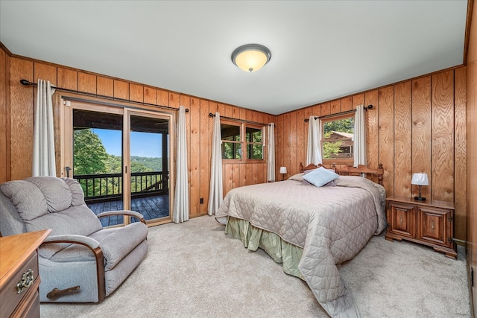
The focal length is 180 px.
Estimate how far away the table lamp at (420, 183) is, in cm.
256.6
